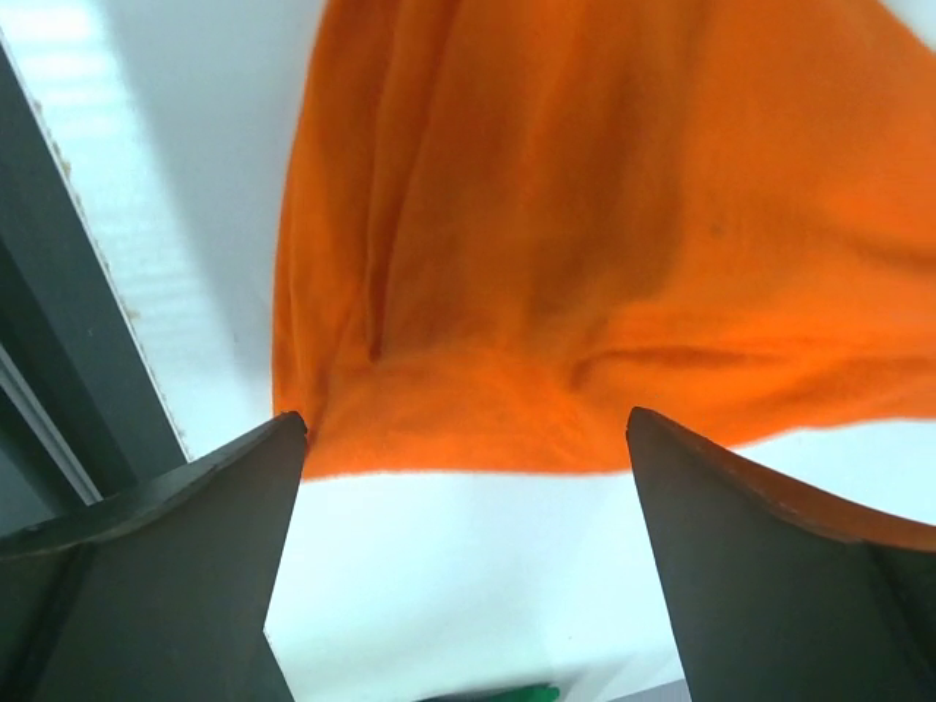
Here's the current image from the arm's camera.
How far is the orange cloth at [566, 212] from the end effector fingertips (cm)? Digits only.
6.0
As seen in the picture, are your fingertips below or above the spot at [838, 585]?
above
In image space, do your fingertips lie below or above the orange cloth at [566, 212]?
below
